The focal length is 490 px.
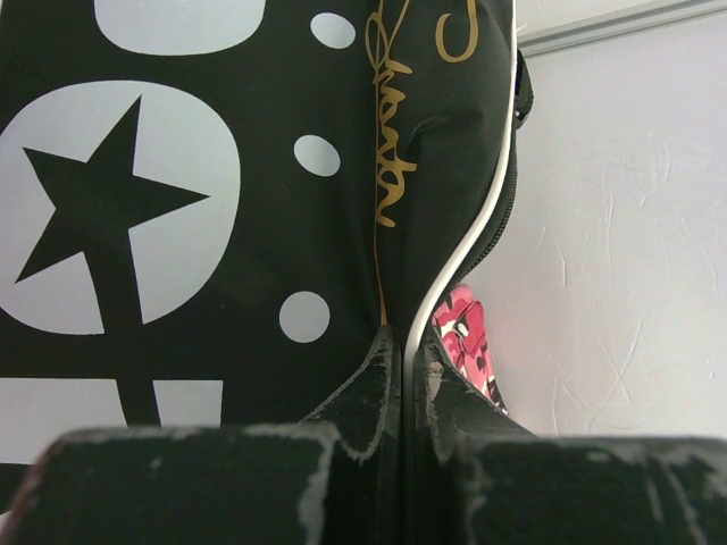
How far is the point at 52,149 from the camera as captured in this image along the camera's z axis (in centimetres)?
22.0

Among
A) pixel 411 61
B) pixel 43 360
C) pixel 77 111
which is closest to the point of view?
pixel 411 61

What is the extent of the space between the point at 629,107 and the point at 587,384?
437 mm

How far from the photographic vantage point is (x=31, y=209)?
21.6 centimetres

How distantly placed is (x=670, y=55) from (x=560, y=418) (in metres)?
0.585

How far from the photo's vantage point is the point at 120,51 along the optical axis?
229 mm

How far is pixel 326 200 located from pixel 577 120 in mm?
665

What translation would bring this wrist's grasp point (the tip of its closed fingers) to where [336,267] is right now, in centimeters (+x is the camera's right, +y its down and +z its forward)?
(-2.5, -2.1, 5.8)

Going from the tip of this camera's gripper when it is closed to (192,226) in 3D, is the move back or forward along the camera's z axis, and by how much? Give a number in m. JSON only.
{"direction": "forward", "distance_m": 0.063}

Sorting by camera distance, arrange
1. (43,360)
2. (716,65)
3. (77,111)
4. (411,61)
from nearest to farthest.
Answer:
(411,61) < (43,360) < (77,111) < (716,65)

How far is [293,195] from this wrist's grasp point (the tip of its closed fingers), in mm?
93

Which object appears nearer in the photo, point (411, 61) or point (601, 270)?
point (411, 61)

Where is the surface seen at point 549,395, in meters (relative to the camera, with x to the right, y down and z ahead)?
(0.311, 0.206, 0.791)

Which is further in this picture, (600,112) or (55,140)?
(600,112)

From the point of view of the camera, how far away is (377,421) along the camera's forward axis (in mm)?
79

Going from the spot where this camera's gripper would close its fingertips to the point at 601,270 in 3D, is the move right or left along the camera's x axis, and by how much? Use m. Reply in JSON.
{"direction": "right", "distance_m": 0.360}

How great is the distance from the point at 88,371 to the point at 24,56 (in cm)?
14.1

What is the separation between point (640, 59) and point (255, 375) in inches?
29.76

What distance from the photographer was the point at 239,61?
226 mm

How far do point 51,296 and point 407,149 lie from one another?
15.5cm

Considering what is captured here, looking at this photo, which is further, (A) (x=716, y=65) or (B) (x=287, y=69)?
(A) (x=716, y=65)

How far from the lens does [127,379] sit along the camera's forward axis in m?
0.200

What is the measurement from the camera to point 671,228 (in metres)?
0.681

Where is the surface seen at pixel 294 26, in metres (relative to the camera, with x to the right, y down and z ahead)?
(-0.031, -0.113, 0.229)

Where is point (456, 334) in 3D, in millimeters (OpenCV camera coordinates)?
(138, 91, 715)

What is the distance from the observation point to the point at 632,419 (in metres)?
0.728

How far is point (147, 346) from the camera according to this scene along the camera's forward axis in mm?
202
